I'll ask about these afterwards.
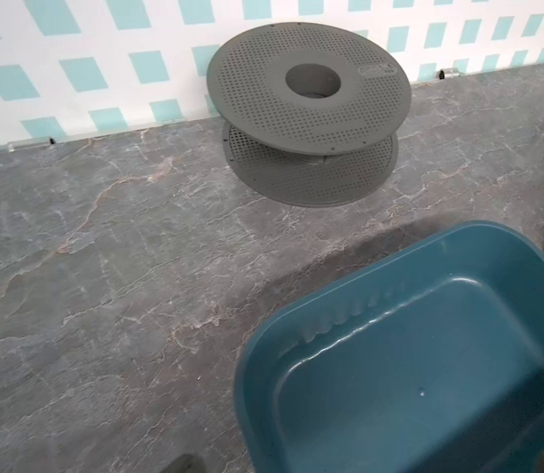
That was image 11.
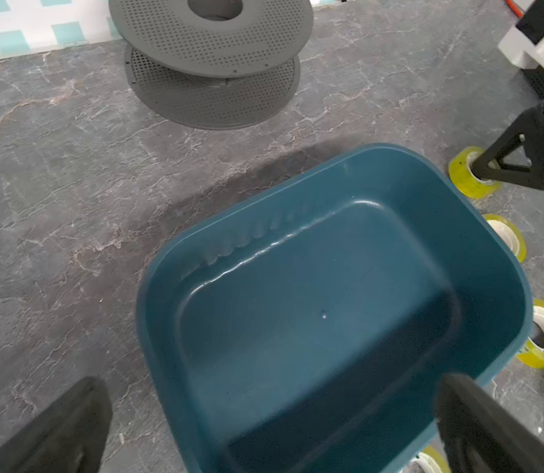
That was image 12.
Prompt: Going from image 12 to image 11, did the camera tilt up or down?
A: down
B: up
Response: B: up

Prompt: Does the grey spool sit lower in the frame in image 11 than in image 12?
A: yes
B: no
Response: A: yes

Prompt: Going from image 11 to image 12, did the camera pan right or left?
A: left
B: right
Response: B: right

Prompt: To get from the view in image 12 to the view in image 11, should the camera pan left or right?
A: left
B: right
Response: A: left

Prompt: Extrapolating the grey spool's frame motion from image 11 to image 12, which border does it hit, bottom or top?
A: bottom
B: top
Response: B: top

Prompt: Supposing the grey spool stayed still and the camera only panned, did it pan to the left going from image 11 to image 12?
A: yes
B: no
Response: B: no

